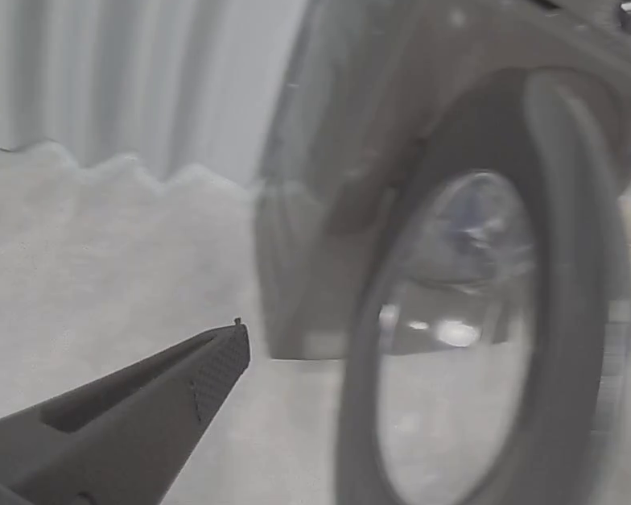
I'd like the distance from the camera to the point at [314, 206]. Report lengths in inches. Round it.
about 24 in
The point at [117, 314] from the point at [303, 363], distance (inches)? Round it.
about 14 in
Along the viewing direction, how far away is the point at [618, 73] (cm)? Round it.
about 46 cm
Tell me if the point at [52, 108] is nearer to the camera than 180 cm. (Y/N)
Y
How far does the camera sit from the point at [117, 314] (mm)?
about 802 mm
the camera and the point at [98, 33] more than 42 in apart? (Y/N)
N
